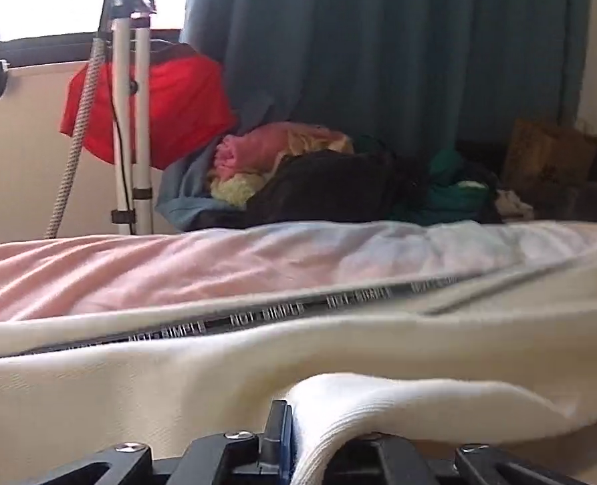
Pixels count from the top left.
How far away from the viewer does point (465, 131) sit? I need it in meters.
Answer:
1.7
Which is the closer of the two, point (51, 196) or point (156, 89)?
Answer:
point (156, 89)
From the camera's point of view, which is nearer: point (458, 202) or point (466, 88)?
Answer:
point (458, 202)
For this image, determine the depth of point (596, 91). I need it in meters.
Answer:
1.7
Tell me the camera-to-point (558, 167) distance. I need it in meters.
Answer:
1.5
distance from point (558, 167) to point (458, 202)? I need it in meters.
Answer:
0.6
